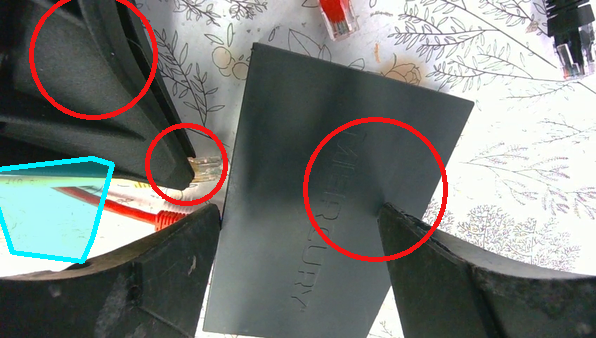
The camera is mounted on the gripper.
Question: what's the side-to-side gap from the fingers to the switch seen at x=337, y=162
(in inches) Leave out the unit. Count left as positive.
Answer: -0.7

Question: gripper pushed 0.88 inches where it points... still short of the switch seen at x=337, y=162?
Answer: no

